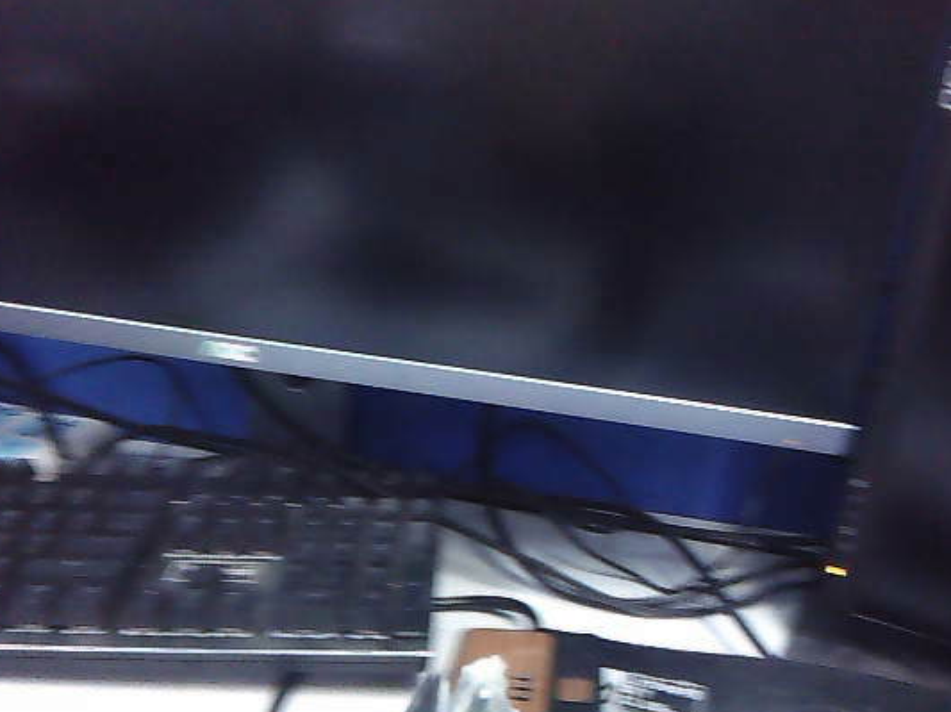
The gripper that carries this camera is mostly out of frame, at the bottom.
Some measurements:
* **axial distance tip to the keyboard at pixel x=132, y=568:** 22.2cm.
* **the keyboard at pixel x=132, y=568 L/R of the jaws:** Left.
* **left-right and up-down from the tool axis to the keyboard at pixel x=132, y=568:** Left: 18.8cm, down: 21.2cm.
